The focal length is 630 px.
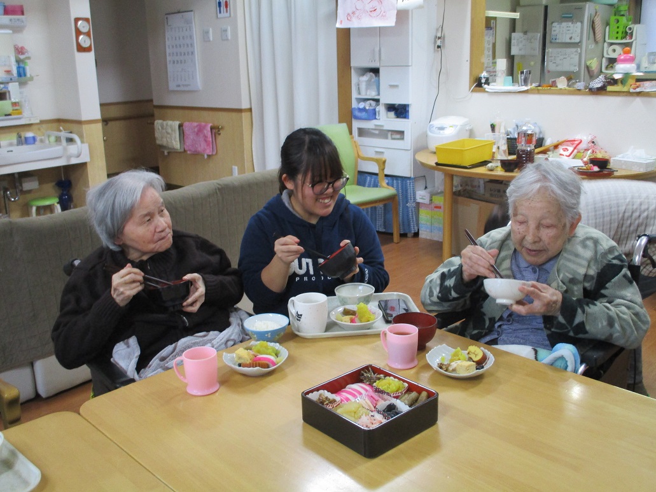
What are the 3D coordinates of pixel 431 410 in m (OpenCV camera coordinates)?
(0.20, 0.31, 1.20)

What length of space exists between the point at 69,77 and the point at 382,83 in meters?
2.53

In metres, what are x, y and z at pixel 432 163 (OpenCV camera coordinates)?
(0.69, -0.54, 4.11)

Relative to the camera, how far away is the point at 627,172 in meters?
3.53

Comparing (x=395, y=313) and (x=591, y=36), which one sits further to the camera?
(x=591, y=36)

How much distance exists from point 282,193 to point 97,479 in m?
1.12

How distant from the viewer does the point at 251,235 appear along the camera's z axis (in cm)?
199

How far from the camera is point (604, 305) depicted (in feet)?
5.25

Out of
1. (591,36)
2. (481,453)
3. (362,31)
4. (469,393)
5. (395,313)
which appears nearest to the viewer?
(481,453)

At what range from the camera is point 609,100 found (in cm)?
399

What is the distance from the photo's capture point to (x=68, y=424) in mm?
1260

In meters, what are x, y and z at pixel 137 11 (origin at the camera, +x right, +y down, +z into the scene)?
(-2.06, -2.54, 6.77)

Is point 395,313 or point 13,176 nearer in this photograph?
point 395,313

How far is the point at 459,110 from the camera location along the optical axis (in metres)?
4.77

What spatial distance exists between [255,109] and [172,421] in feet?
15.5

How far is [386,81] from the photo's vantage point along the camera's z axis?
482cm

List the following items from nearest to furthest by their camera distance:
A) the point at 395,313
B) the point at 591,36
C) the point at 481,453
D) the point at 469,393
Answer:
the point at 481,453, the point at 469,393, the point at 395,313, the point at 591,36

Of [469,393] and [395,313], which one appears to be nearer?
[469,393]

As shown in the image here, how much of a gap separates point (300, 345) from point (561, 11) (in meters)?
5.42

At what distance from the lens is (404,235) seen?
5062mm

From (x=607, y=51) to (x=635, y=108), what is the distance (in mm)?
2516

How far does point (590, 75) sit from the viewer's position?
573 centimetres

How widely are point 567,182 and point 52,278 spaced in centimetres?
188
